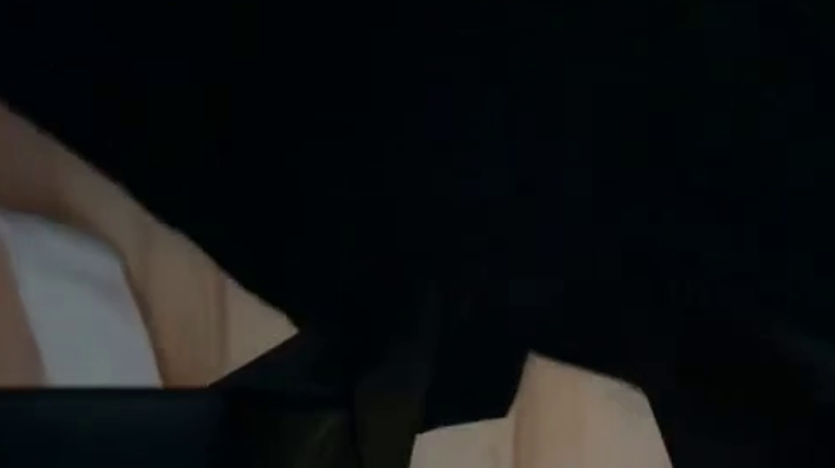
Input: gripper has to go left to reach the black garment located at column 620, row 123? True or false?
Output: false
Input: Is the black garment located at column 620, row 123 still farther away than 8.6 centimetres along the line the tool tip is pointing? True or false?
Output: true
